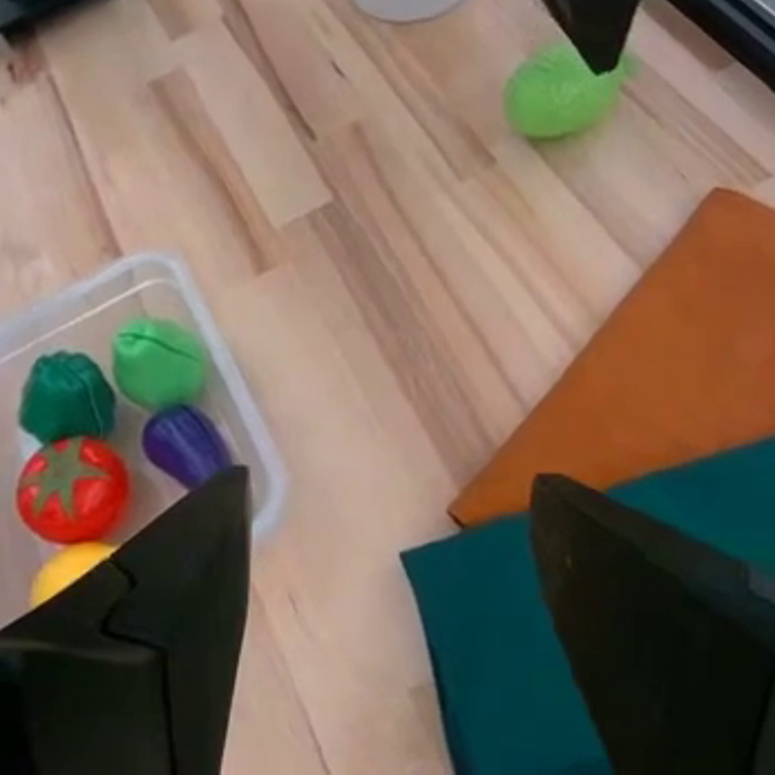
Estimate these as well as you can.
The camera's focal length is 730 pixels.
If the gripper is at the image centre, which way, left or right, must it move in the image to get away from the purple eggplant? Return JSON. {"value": "right"}
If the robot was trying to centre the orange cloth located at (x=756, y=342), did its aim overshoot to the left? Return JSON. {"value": "yes"}
